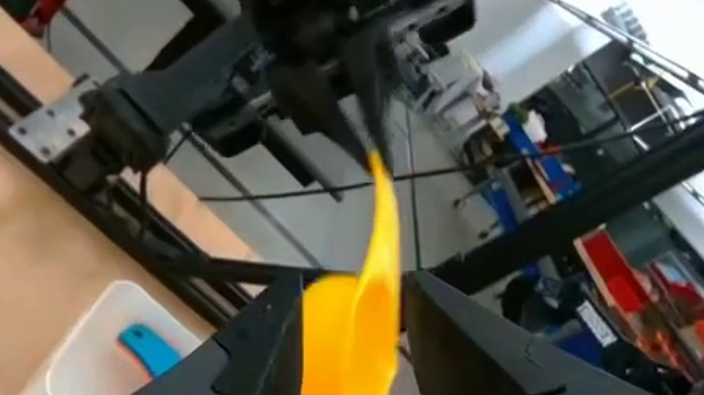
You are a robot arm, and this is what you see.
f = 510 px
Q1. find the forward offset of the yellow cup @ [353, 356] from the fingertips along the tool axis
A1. About 78 millimeters along the axis.

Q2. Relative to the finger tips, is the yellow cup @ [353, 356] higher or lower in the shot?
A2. In the shot, the yellow cup @ [353, 356] appears lower than the finger tips.

